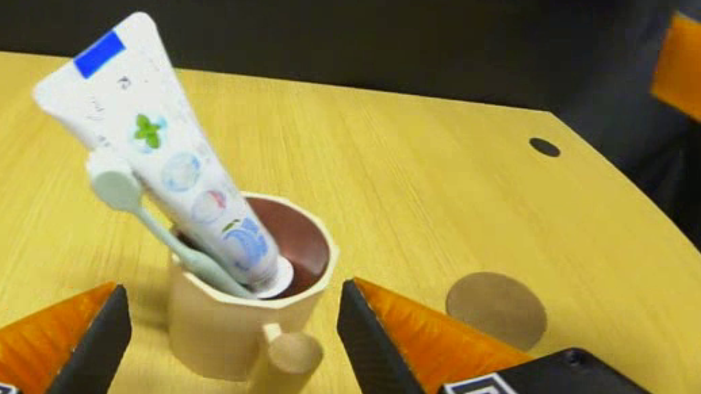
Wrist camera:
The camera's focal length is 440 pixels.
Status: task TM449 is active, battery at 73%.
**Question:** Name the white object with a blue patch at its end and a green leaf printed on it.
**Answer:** A tube of toothpaste

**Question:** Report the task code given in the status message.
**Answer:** The task code is TM449.

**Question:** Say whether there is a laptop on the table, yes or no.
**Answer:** No, there isn't.

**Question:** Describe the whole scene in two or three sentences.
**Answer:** A tan cup holding a white tube and a pale green toothbrush stands on a light wooden table, with a flat round brown disc nearby. Orange and black gripper fingers reach in from the lower edge, and the background behind the table is dark.

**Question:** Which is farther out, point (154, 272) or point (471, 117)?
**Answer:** Farther: point (471, 117)

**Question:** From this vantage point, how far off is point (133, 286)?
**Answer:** Its depth is about 243 millimetres.

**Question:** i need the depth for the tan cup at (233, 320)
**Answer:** Its depth is about 165 millimetres.

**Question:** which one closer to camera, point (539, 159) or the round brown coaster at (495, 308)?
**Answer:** The round brown coaster at (495, 308), it seems.

